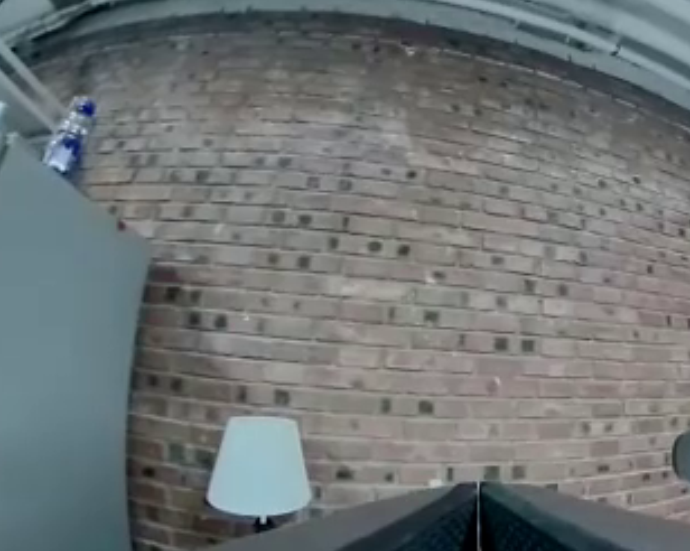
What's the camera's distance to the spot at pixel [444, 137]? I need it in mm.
1026 mm.

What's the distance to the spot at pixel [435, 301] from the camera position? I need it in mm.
878 mm.

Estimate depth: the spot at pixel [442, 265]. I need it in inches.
35.6 in.

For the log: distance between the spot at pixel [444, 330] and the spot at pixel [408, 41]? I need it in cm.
107.5 cm.

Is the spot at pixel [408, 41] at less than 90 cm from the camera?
No.

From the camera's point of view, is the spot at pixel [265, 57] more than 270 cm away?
No.

